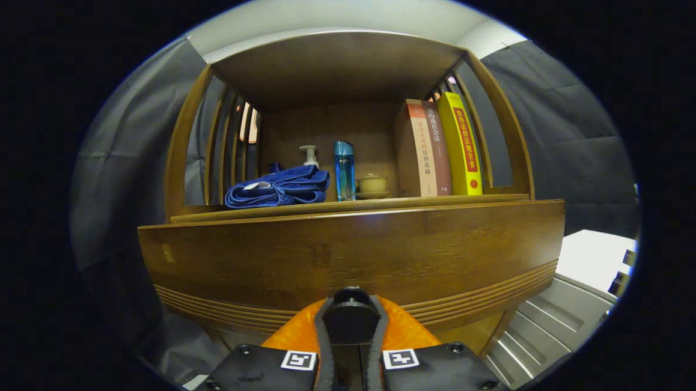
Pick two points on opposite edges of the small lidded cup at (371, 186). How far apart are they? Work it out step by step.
Real size: about 8.1 cm
Edges: (357, 186), (387, 186)
Size in the image = 387 - 357 = 30 px
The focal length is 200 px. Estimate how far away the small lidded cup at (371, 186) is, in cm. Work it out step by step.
Distance = focal length * real size / size in the image = 200 * 8.1 / 30 = 54.0 cm
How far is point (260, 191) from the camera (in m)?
0.344
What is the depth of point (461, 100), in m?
0.331
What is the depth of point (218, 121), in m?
0.336
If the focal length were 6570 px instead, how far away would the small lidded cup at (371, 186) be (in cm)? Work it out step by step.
Distance = focal length * real size / size in the image = 6570 * 8.1 / 30 = 1773.9 cm
